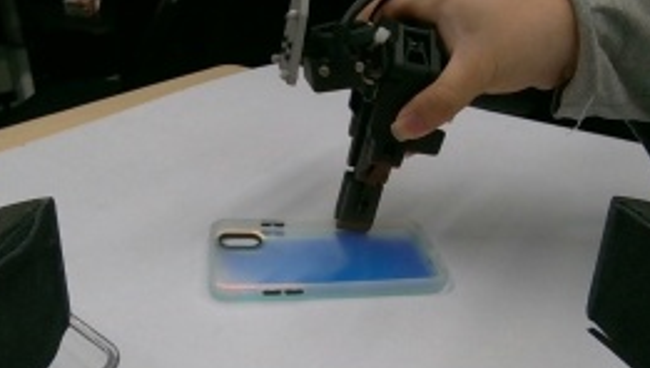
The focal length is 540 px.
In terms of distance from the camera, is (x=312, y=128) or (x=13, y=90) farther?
(x=13, y=90)

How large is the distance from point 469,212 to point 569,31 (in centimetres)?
15.5

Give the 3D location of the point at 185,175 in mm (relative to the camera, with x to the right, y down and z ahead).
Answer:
(-116, -7, 444)

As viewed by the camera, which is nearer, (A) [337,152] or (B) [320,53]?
(B) [320,53]

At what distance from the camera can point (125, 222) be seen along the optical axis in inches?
14.68

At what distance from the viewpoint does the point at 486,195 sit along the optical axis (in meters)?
0.456

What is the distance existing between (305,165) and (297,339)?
216mm

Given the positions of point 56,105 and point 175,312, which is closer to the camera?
point 175,312

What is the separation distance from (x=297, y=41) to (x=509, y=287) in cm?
20.0

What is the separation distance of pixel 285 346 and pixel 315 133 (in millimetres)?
298

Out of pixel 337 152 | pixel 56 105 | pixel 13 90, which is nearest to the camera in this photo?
pixel 337 152

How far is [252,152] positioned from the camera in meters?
0.494

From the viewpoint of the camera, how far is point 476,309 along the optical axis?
1.055 ft

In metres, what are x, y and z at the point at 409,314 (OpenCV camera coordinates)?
(0.048, 0.076, 0.312)

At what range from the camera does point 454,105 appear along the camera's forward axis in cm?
30.6

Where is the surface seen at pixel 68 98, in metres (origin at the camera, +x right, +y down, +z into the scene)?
(-0.559, -0.187, 1.152)

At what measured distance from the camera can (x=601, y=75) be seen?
12.54 inches

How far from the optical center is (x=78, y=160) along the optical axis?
17.83 inches

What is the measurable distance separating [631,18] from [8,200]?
16.69 inches

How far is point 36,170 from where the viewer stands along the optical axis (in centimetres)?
43.2

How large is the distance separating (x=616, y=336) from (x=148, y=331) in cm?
24.2

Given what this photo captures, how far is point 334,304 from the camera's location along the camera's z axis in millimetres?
315

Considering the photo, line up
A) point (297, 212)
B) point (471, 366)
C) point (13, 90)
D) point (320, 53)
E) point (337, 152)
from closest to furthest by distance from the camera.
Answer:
point (471, 366)
point (320, 53)
point (297, 212)
point (337, 152)
point (13, 90)
